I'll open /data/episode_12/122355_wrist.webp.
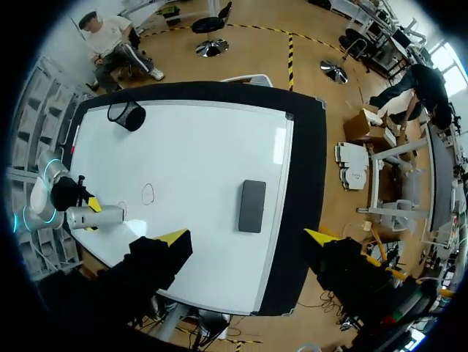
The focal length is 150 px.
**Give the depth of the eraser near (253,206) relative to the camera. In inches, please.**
12.4

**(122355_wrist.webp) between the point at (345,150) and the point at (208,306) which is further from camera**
point at (345,150)

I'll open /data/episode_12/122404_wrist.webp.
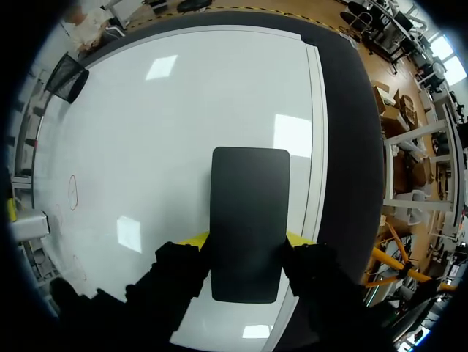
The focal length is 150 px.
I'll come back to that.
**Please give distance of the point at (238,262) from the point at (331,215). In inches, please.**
4.0

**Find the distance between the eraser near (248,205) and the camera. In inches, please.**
3.5

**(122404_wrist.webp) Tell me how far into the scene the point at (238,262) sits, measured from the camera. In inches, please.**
3.4

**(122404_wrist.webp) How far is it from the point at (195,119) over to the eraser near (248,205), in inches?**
3.8

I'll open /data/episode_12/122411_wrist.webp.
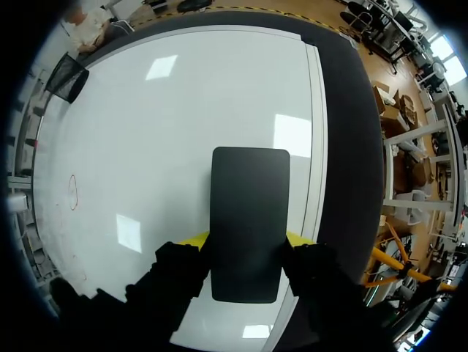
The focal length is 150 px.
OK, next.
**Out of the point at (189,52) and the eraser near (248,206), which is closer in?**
eraser near (248,206)

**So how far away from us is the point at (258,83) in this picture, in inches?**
5.3

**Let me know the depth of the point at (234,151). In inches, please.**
3.6

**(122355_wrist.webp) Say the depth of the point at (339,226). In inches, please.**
43.4

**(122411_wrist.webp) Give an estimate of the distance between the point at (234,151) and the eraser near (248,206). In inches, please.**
1.3

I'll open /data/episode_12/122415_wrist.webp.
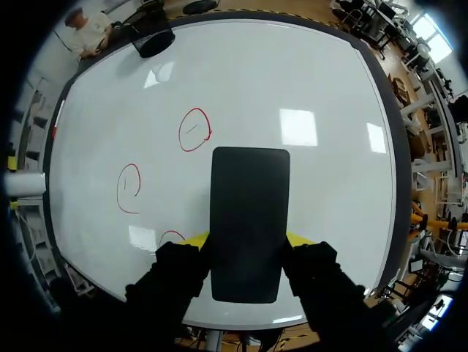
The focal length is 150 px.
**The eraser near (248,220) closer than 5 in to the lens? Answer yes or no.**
yes

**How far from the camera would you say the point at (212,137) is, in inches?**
7.1

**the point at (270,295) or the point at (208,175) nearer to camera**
point at (270,295)

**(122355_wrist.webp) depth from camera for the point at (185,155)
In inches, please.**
14.2

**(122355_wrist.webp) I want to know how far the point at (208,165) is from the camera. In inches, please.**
14.1

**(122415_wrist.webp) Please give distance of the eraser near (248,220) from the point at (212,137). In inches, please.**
4.8

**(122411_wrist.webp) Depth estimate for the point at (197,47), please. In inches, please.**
5.5

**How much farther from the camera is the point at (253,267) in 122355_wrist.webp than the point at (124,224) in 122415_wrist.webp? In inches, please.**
6.5

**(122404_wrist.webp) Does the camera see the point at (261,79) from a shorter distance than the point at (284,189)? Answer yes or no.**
no

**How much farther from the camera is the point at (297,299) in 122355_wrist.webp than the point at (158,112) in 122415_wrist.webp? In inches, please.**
5.8

